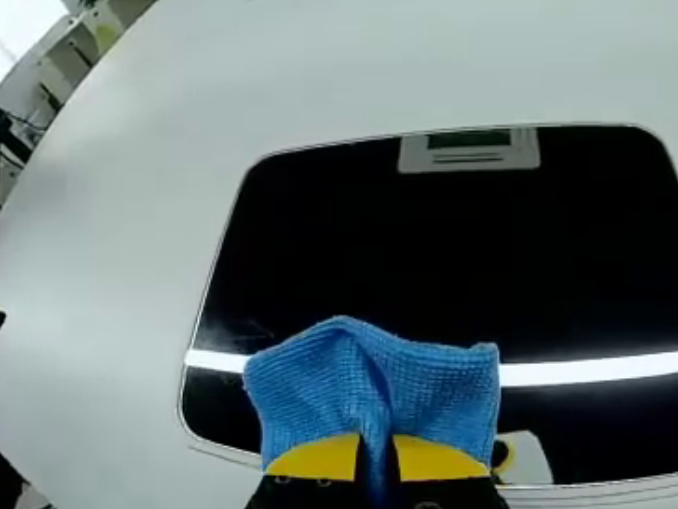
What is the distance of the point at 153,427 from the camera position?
174 mm

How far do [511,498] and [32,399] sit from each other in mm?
327

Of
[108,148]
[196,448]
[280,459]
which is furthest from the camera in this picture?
[108,148]

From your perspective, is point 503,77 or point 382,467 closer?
point 382,467

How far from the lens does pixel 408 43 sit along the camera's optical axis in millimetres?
255

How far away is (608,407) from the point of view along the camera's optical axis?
0.105 m

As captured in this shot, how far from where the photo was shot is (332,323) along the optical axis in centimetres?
12.4

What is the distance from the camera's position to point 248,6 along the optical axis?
436mm

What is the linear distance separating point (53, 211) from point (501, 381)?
45.6 cm

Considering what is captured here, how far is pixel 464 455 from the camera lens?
0.091 meters

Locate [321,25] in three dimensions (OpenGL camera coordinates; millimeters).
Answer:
(-18, 213, -320)

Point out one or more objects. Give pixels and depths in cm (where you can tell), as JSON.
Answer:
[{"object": "mirror", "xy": [464, 256]}, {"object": "blue cleaning cloth", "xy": [371, 386], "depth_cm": 11.3}]

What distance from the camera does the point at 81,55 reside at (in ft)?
11.538

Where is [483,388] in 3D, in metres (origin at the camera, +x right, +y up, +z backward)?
(0.042, -0.039, -0.104)

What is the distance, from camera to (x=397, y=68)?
0.794 feet

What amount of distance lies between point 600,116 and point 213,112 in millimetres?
282

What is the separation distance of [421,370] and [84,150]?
477mm

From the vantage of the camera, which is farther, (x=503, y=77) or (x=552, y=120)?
(x=503, y=77)
